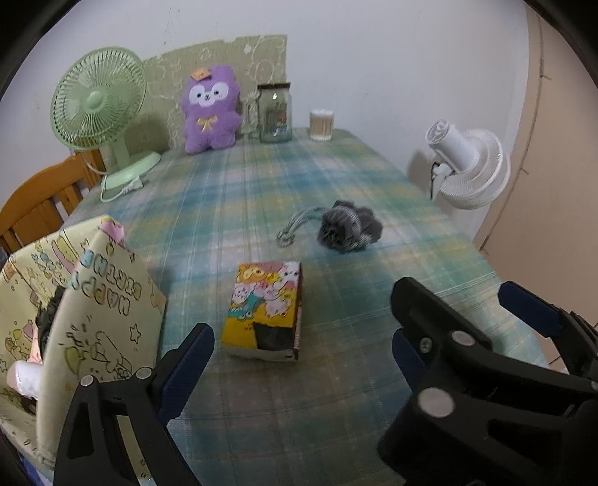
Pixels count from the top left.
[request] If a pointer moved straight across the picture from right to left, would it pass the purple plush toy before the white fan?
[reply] no
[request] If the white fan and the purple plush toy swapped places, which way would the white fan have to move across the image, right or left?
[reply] left
